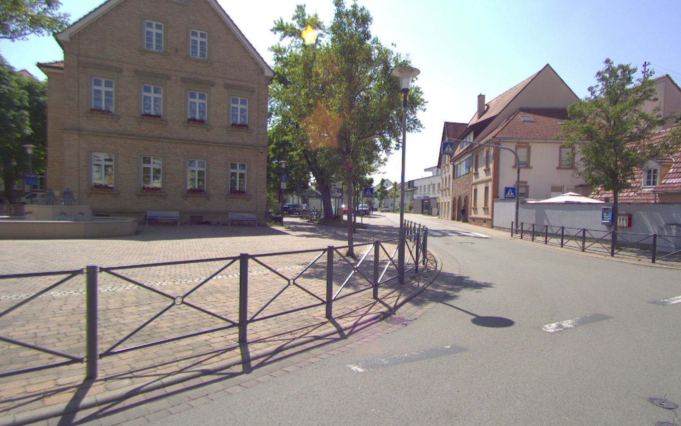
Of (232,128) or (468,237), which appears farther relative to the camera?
(232,128)

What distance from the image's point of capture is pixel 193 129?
25.0m

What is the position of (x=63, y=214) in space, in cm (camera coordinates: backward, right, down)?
(-1675, -1139, 6)

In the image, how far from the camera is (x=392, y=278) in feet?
28.9

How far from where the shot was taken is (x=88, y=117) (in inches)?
903

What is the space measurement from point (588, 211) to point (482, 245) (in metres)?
7.84

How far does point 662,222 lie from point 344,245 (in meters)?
13.0

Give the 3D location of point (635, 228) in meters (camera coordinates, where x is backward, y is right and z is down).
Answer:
(-17.00, 13.21, 0.67)

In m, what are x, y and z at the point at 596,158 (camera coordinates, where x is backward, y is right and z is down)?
(-17.17, 11.50, -2.35)

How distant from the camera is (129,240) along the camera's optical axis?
521 inches

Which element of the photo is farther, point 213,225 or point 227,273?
point 213,225

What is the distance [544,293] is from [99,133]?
24.4 metres

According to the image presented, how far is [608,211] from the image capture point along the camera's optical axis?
720 inches

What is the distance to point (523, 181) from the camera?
31.9 meters

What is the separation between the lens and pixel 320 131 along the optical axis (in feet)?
42.3

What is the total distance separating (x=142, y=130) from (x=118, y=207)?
4.57 meters

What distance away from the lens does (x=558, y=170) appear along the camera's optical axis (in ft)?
104

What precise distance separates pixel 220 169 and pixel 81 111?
787cm

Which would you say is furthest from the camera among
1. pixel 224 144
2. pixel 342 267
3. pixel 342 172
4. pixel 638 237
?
pixel 224 144

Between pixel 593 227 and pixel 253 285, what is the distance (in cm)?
1874

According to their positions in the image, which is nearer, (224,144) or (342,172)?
(342,172)

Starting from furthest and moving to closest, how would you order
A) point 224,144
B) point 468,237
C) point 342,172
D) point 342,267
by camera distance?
point 224,144 > point 468,237 > point 342,172 > point 342,267

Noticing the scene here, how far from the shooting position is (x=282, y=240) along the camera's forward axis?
51.2 ft
